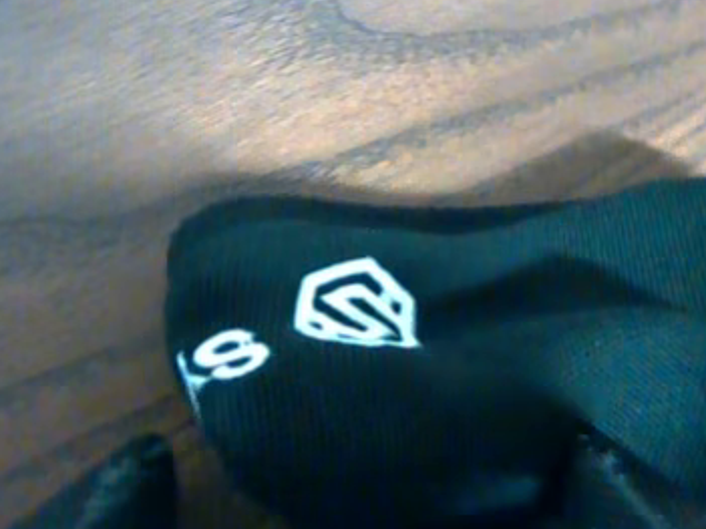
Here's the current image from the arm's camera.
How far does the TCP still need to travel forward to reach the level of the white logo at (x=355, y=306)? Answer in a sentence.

The fingertips would draw even with the white logo at (x=355, y=306) after a forward move of 0.4in.

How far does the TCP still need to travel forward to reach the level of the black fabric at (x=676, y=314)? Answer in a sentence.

The fingertips would draw even with the black fabric at (x=676, y=314) after a forward move of 0.4in.

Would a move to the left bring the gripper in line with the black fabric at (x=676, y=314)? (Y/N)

N

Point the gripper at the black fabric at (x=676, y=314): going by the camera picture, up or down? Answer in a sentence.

For pointing at the black fabric at (x=676, y=314), the required shift in the wrist image is up.

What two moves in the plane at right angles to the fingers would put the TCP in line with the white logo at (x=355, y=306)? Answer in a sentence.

Aligning the claw with the white logo at (x=355, y=306) in the gripper frame takes 0.1in left and 0.8in up.

